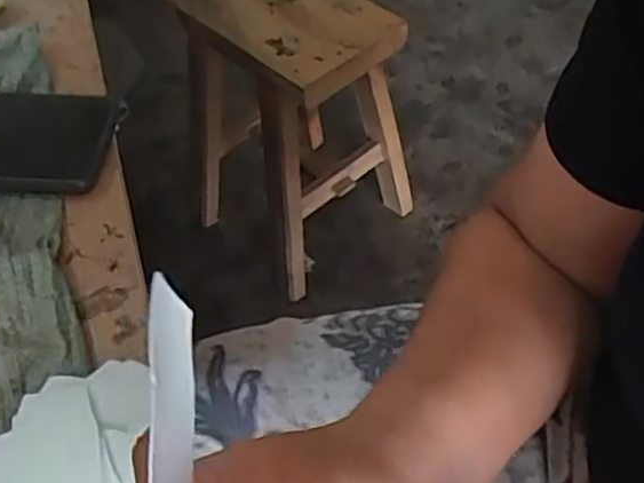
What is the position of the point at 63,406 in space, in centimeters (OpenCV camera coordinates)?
(-11.4, 7.3, 32.2)

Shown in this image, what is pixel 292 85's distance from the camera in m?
0.908

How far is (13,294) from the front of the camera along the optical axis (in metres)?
0.367

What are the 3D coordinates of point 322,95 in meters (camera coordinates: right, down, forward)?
(0.001, -0.185, 0.901)

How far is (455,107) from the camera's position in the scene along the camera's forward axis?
4.811 feet

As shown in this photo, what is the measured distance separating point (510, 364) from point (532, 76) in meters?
1.349

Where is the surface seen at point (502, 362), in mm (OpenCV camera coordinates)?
(78, 52, 314)

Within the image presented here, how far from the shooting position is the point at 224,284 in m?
1.207

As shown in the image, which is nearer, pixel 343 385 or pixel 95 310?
pixel 95 310

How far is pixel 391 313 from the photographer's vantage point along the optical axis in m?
0.509

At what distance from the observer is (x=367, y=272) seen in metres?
1.223

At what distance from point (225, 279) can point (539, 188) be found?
89.4 cm

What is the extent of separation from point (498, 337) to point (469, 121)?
46.14 inches

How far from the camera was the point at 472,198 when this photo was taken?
4.426 ft

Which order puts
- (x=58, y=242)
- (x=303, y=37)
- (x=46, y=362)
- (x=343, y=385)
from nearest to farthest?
(x=46, y=362)
(x=58, y=242)
(x=343, y=385)
(x=303, y=37)

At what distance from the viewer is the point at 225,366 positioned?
0.481 m

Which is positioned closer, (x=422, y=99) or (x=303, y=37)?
(x=303, y=37)

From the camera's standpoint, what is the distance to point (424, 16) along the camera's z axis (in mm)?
1621

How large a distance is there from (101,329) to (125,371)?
0.124 ft

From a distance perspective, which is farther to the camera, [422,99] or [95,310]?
[422,99]

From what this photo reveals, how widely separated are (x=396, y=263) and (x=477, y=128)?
37.9 cm

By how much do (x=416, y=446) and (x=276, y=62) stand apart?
0.733m

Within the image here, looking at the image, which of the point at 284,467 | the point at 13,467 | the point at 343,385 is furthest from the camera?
the point at 343,385
